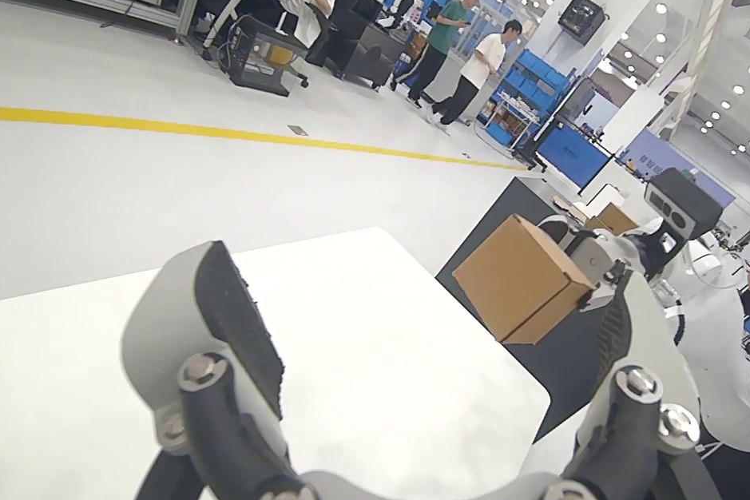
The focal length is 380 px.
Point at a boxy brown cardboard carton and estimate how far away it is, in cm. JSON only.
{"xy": [518, 279], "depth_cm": 32.7}
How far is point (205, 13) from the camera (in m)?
2.724
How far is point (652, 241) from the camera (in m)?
0.427
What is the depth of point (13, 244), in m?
1.062
